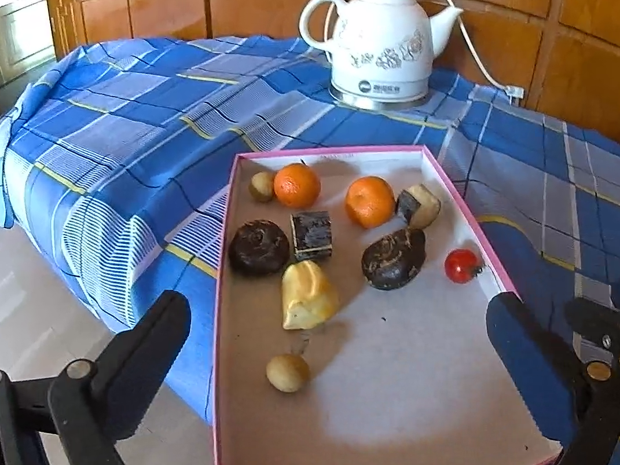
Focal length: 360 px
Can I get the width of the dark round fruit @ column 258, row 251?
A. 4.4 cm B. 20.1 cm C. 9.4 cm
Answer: A. 4.4 cm
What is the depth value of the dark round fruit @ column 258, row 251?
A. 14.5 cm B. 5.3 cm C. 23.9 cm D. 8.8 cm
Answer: C. 23.9 cm
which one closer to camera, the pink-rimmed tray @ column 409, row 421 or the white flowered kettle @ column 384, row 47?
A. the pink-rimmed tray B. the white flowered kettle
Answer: A. the pink-rimmed tray
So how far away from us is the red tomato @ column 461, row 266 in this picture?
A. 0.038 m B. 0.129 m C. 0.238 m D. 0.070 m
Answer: C. 0.238 m
